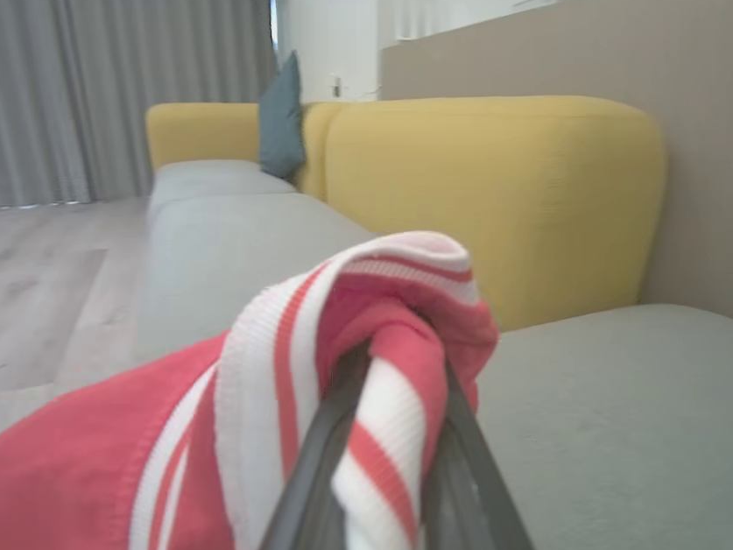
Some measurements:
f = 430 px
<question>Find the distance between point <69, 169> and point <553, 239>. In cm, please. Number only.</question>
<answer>355</answer>
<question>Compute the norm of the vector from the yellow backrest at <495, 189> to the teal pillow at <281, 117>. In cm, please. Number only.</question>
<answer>133</answer>
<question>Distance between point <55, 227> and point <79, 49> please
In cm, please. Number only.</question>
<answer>134</answer>
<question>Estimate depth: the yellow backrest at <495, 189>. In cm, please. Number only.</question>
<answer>74</answer>
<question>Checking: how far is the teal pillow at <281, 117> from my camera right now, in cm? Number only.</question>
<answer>183</answer>
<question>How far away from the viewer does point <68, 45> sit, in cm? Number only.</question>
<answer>297</answer>
